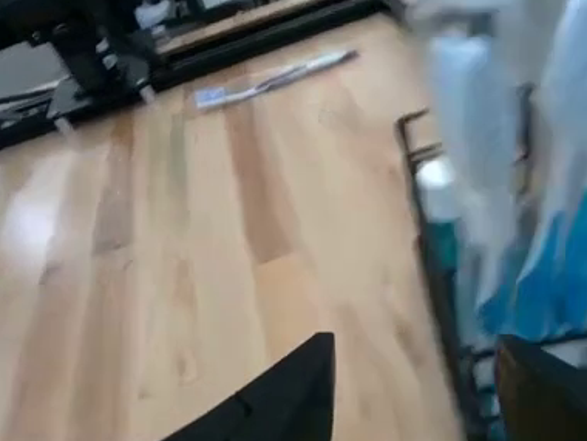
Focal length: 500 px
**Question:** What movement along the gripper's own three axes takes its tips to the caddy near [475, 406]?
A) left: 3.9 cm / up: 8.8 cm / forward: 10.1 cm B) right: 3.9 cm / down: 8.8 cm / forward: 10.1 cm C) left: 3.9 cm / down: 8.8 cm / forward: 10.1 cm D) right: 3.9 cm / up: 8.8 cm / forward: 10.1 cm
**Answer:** B

